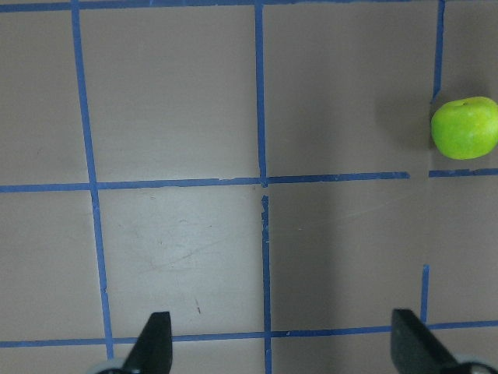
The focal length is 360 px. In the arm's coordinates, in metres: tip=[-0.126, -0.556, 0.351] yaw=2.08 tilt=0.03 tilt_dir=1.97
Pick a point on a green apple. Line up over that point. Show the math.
Green apple: pixel (464, 125)
Going straight down, the gripper lands at: (253, 199)
Offset right in the picture ≈ 0.258 m
Offset up in the picture ≈ 0.094 m
Picture right, in the arm's axes = (cos(yaw), sin(yaw)) = (cos(2.08), sin(2.08)) = (-0.487, 0.873)
Picture up, in the arm's axes = (-sin(yaw), cos(yaw)) = (-0.873, -0.487)
Move = offset right · picture right + offset up · picture up = 0.258 · (-0.487, 0.873) + 0.094 · (-0.873, -0.487) = (-0.208, 0.179) m
New position = tip + move = (-0.126, -0.556) + (-0.208, 0.179) = (-0.334, -0.377) m
Distance to move = √((-0.208)² + 0.179²) = 0.274 m
Lined up already (within 0.02 m)? 0.274 ≥ 0.02, so no
